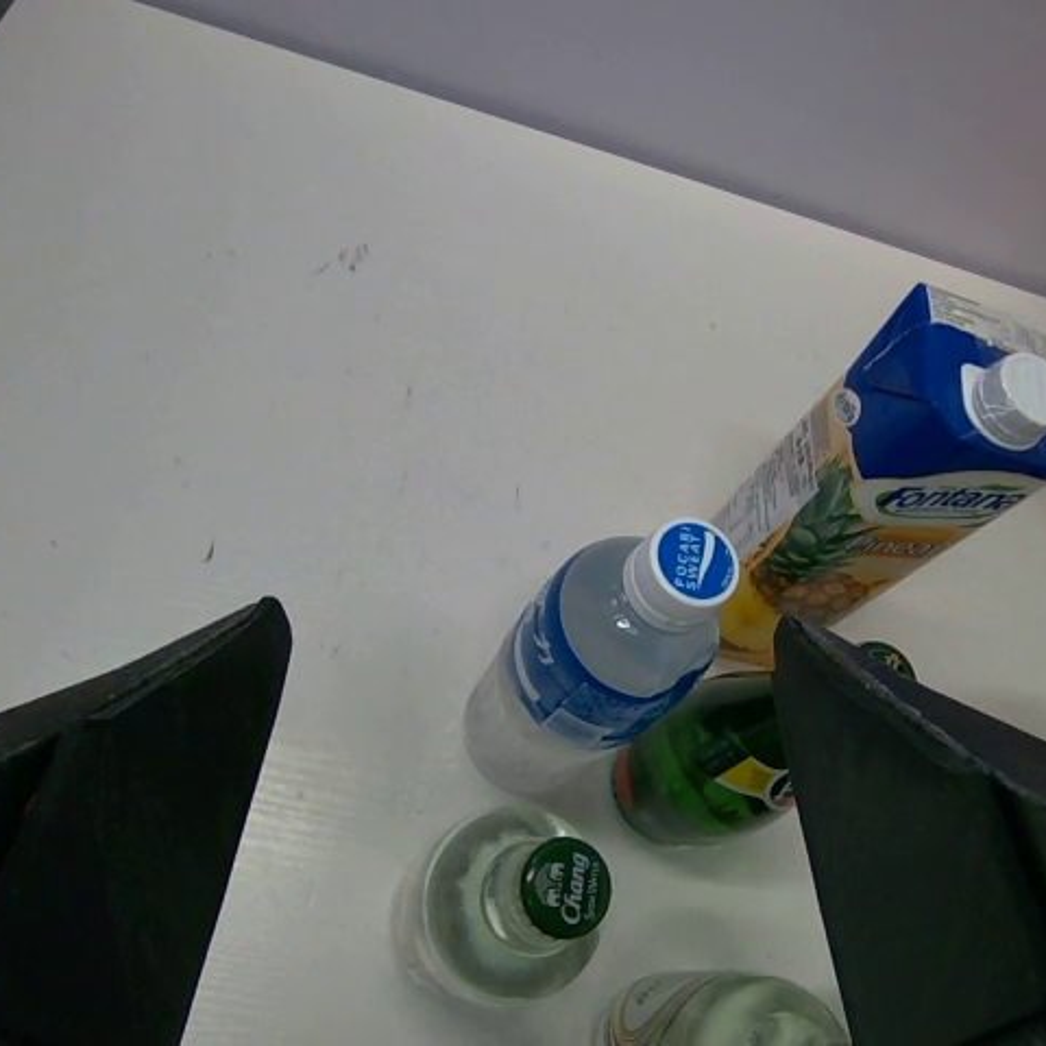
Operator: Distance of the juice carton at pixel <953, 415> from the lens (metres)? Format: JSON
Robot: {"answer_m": 0.290}
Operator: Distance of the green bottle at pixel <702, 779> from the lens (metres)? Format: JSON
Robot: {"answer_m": 0.344}
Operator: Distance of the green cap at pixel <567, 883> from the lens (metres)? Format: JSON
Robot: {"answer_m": 0.238}
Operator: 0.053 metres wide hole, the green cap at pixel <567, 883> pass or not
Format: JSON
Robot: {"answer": true}
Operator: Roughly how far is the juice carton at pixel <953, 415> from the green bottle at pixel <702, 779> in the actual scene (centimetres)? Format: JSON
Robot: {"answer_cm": 16.9}
